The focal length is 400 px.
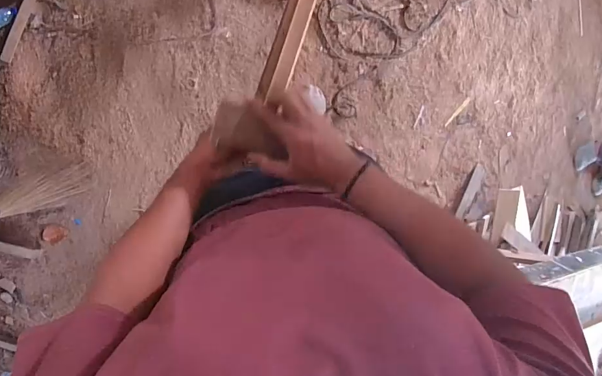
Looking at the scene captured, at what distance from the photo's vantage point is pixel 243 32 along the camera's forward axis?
133.5cm

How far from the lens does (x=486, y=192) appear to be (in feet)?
5.77

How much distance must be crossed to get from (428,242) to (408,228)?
3.1cm

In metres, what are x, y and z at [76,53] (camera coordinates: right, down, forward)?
(-0.774, -0.460, 1.171)

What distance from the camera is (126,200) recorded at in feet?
4.43

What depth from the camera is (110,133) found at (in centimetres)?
128.0

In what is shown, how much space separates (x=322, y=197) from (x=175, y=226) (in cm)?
20.4

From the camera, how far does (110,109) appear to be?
1.26 metres

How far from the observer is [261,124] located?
530 millimetres

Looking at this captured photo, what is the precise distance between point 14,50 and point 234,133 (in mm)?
1150

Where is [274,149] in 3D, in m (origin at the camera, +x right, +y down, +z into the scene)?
(-0.035, -0.052, 0.535)

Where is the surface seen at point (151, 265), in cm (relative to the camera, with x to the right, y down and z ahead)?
(-18.5, 10.3, 47.8)

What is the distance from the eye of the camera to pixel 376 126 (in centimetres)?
152.2

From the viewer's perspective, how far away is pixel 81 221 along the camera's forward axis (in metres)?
1.33

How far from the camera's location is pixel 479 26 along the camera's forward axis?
1559 millimetres
